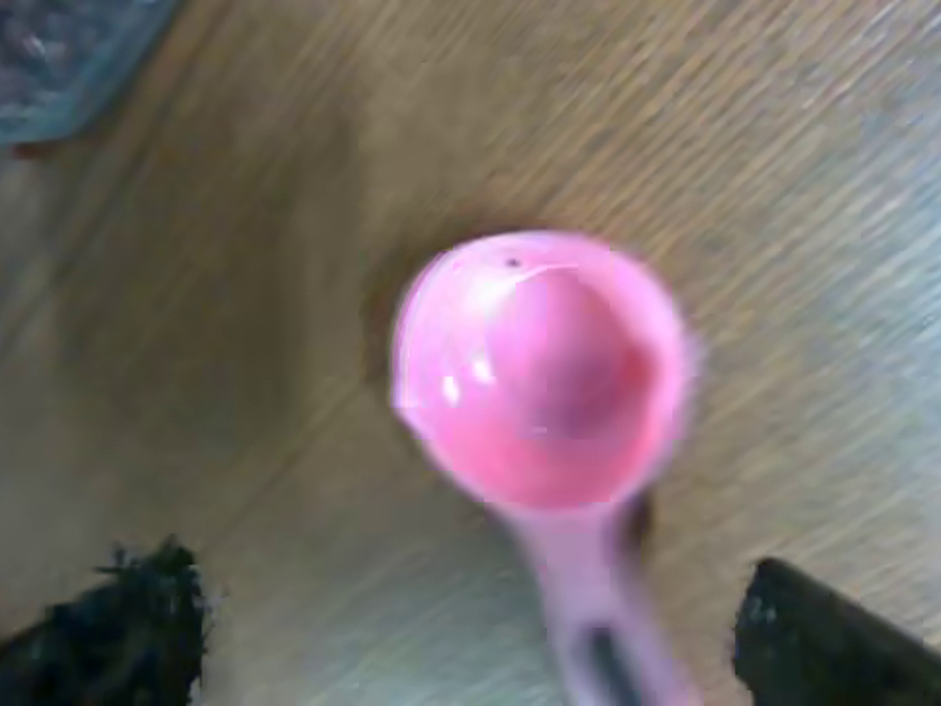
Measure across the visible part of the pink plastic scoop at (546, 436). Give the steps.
Actual size ≈ 8.1 cm
Opposite edges: (546, 232), (546, 626)
Size in the image = 626 - 232 = 394 px
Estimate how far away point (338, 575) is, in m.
0.147
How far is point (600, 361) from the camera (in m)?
0.110
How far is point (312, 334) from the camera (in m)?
0.137
